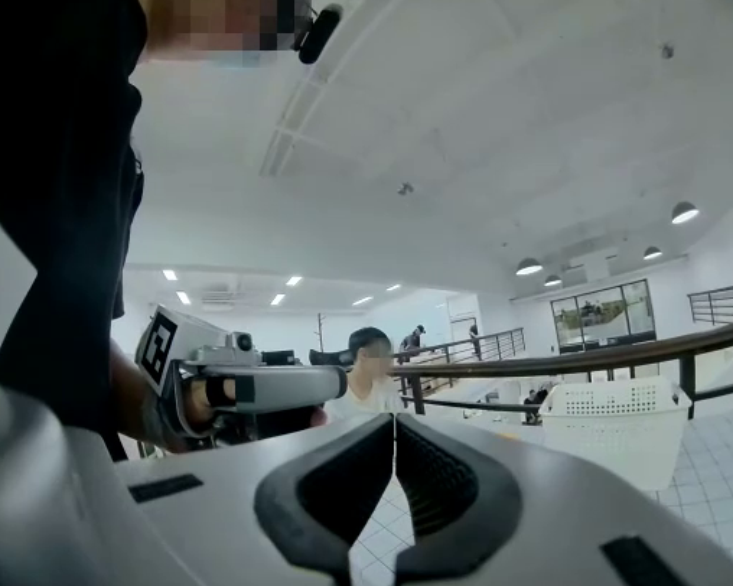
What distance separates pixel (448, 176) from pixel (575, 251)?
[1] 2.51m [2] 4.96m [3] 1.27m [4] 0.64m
2
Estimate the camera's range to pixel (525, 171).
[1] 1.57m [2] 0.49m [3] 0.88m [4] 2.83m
4
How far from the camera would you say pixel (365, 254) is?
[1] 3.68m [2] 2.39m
1
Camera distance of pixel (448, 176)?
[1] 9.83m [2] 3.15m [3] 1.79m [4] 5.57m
2
